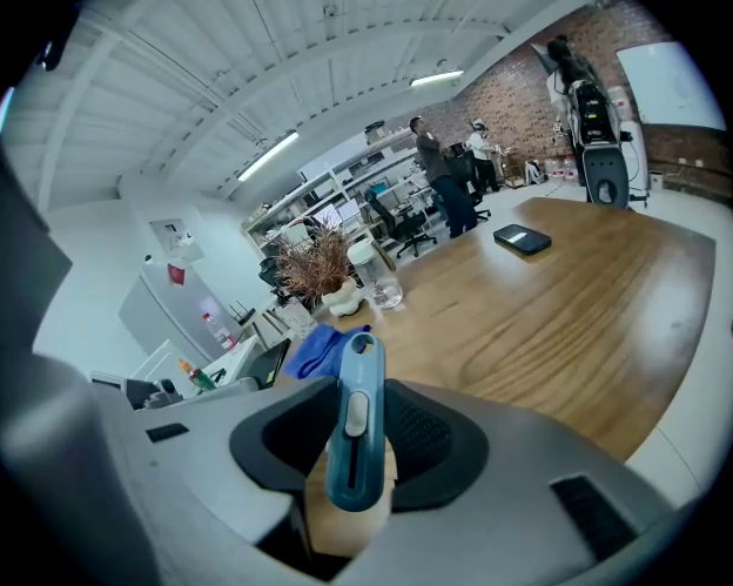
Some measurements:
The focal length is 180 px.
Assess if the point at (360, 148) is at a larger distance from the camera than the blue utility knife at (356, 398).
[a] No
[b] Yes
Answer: b
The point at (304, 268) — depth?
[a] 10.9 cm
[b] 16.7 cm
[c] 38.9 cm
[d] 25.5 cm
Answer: c
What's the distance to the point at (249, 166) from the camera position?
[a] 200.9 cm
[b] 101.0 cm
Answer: a
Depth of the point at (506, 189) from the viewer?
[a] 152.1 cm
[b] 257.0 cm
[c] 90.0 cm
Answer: b
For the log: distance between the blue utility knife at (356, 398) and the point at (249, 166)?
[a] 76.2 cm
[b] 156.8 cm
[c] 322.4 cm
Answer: c
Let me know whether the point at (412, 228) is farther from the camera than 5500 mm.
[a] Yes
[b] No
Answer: b
